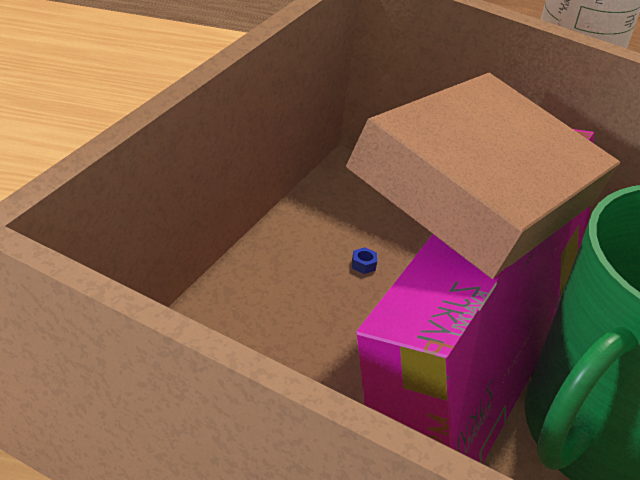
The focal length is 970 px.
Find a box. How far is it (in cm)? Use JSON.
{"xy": [482, 169], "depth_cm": 39.8}
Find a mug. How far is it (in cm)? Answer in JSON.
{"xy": [572, 332], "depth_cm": 40.2}
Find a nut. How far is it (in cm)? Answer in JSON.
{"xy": [365, 264], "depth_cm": 51.4}
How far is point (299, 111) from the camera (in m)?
0.534
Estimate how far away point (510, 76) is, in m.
0.526
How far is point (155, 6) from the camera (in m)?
2.642
